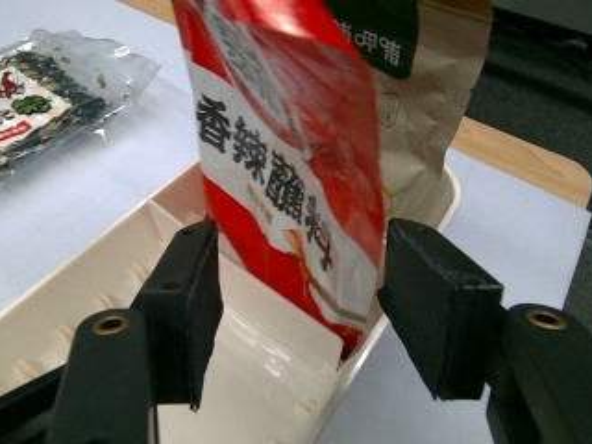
(1) From the camera, how far is point column 293, row 374? I need it in metres. Leave out the unit.
Solution: 0.220
(2) Can you tell me whether point column 437, row 104 or point column 530, row 267 is closer to the camera?
Solution: point column 437, row 104
(3) How much distance separates the camera from point column 158, row 182? I need it in metres. Leave out the unit.
Solution: 0.301
(4) Which sits closer to the camera, point column 287, row 306 or point column 531, row 241, in this frame?
Solution: point column 287, row 306
